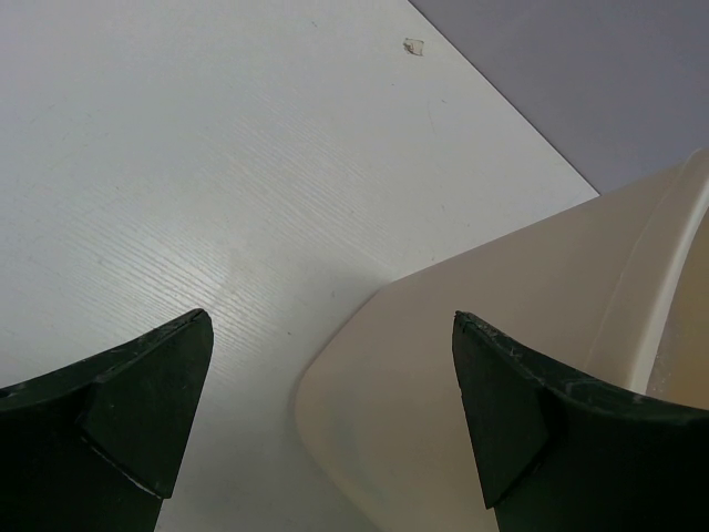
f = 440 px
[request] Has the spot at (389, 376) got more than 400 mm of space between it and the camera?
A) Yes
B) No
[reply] B) No
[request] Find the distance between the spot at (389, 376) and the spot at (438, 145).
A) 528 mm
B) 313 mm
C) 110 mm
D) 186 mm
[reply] B) 313 mm
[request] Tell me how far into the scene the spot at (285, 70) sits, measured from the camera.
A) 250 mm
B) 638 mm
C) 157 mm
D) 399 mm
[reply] D) 399 mm
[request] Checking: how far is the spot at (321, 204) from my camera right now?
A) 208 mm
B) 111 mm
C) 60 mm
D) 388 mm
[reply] D) 388 mm
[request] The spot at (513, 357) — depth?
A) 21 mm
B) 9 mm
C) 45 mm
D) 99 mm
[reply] D) 99 mm
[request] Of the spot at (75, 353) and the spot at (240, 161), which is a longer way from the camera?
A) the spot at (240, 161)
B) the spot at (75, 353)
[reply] A) the spot at (240, 161)
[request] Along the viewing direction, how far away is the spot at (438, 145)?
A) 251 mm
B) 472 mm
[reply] B) 472 mm
